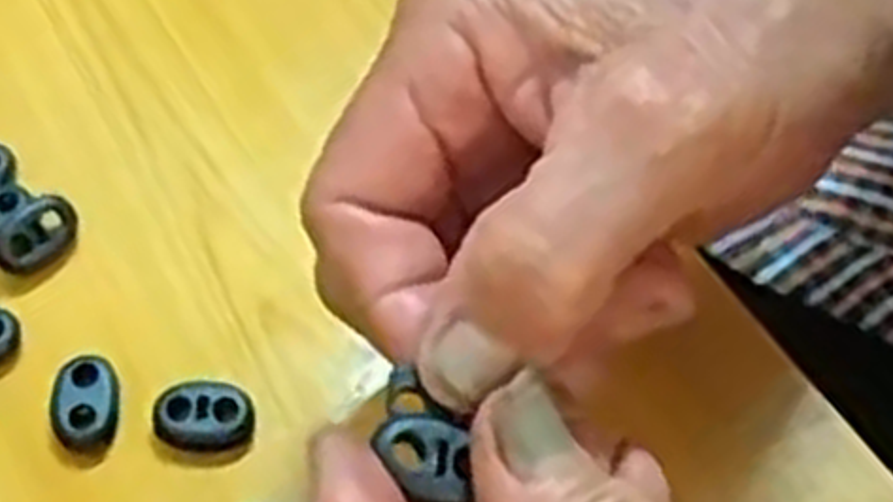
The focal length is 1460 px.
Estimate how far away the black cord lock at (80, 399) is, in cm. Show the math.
Endpoints: (84, 355), (84, 455)
Real span ≈ 2.2 cm
Apparent span = 455 - 355 = 100 px
Distance = focal length * real span / apparent span = 1460 * 2.2 / 100 = 32.1 cm
